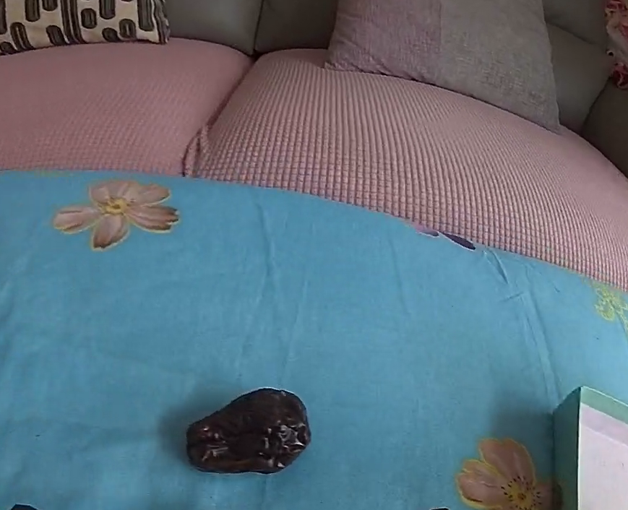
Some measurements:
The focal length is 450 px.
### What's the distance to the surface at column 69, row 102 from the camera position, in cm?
It's roughly 46.3 centimeters from the lens.

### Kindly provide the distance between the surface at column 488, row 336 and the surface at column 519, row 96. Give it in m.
Approximately 0.558 meters.

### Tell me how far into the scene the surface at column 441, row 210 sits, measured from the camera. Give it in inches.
I'd estimate 16.3 inches.

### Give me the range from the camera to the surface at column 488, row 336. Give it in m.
It's roughly 0.282 meters from the lens.

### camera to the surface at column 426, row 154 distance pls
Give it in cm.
46.8 centimeters.

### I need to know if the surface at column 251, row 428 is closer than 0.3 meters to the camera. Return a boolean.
True

